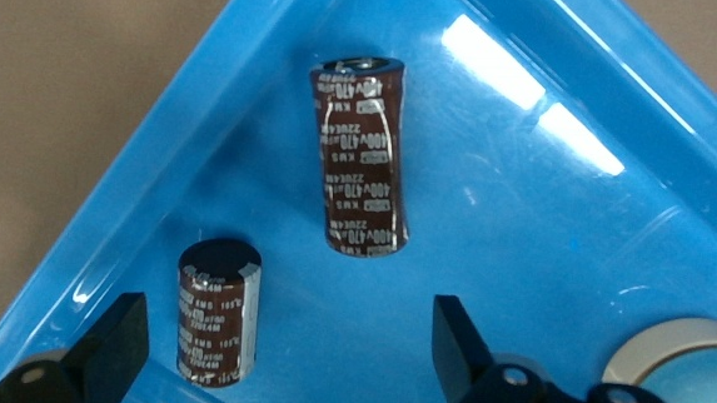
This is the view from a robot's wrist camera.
If a crop box centered on the long capacitor @ column 361, row 155 were slid until it was centered on the short capacitor @ column 215, row 309, would it slide left or right? left
Coming at the short capacitor @ column 215, row 309 from the same side as the long capacitor @ column 361, row 155: is that the left or right in the camera image? right
Turn the image a quarter turn counterclockwise. Which of the long capacitor @ column 361, row 155 or the short capacitor @ column 215, row 309 would then be further right? the short capacitor
